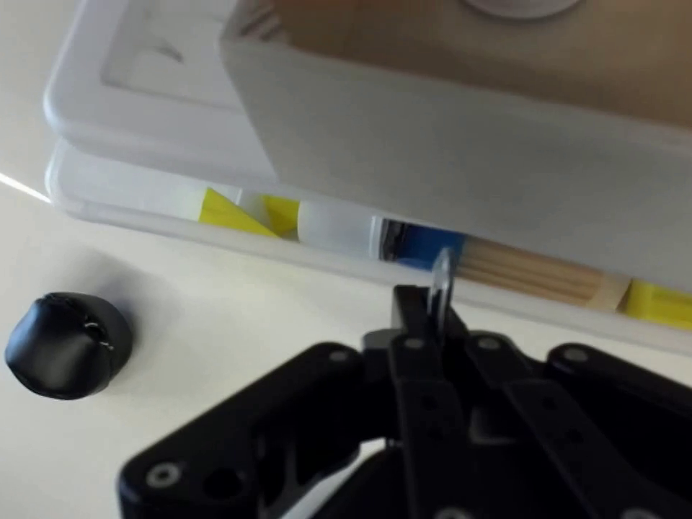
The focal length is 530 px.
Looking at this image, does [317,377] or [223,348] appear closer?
[317,377]

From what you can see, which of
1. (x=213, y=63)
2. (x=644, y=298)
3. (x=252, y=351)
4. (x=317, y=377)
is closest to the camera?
(x=317, y=377)

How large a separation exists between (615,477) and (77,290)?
31.0cm

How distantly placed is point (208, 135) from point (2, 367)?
0.744 ft

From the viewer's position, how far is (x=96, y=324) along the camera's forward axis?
259 millimetres

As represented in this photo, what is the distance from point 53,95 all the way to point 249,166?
8.4cm

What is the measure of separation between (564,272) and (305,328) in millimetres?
137

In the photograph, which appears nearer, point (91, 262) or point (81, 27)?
point (81, 27)

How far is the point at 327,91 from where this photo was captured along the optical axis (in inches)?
4.95

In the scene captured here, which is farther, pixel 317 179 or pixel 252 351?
pixel 252 351

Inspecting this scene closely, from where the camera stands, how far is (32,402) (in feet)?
0.985

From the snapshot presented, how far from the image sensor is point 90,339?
0.257 metres

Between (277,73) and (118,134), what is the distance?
9.5 cm

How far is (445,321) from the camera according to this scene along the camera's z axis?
14.1cm

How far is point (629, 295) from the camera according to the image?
26.8 centimetres

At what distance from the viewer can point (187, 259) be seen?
30.9 centimetres

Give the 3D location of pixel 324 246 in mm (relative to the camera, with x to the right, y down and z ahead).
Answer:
(-11, -6, 267)

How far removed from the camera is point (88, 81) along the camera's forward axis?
0.642 feet

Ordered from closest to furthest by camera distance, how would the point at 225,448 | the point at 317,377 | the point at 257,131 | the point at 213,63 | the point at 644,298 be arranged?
the point at 225,448, the point at 317,377, the point at 257,131, the point at 213,63, the point at 644,298

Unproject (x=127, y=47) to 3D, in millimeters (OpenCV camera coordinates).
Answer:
(-84, -81, 199)

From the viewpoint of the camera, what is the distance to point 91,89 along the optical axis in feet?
0.640

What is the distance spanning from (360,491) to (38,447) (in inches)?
11.17

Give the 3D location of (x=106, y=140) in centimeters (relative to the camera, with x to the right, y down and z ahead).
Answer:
(-8.9, -4.4, 19.2)
